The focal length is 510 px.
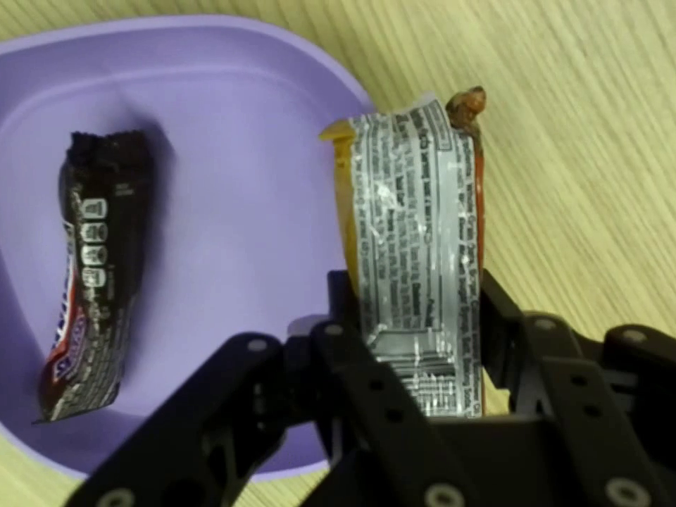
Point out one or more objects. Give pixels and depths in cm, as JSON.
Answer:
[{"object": "dark-wrapped bar", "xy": [103, 274], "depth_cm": 18.3}, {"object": "purple dish", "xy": [241, 210], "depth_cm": 20.9}, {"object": "snack packet", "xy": [410, 210], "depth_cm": 14.0}]

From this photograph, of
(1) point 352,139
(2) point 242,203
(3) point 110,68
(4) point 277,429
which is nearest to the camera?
(4) point 277,429

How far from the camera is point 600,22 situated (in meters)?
0.187

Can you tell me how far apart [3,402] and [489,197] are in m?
0.220

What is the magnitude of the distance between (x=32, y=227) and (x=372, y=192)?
0.512 feet

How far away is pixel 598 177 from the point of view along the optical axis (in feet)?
0.680

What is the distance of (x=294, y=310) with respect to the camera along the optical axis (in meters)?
0.226

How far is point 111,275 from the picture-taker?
0.185 metres

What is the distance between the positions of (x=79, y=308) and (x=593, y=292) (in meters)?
0.211

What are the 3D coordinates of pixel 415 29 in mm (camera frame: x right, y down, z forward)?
(28, -82, 187)

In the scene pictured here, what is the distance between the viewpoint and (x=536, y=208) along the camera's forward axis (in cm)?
21.1

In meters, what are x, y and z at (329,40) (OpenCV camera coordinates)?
(-0.003, -0.078, 0.188)

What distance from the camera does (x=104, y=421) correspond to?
0.235 meters

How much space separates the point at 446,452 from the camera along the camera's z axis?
3.08 inches

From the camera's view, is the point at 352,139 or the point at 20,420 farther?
the point at 20,420

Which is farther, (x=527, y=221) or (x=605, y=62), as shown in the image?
(x=527, y=221)

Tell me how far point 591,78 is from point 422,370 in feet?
0.422

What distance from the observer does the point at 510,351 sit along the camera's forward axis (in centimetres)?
13.4
